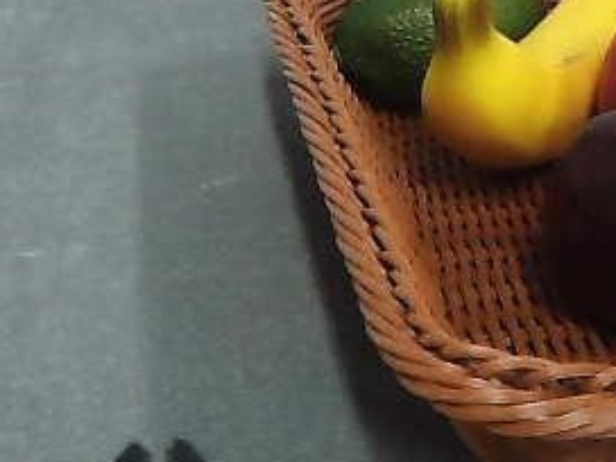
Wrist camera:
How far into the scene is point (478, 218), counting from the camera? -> Around 0.360 m.
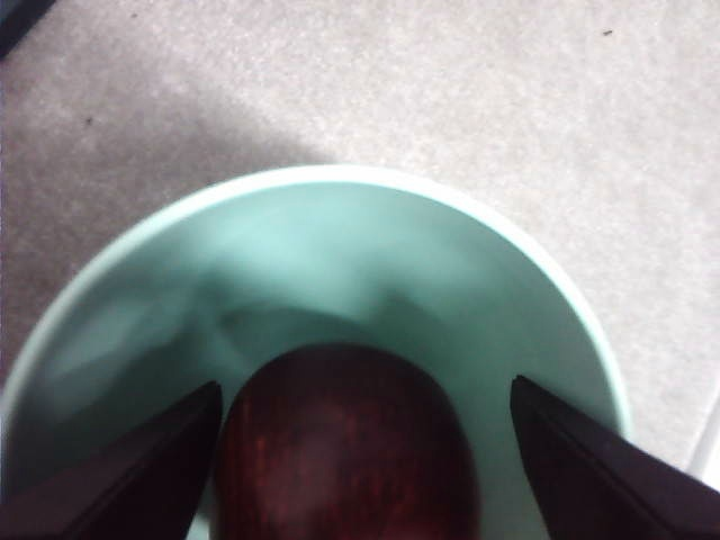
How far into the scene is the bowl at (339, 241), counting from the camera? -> Around 0.133 m.
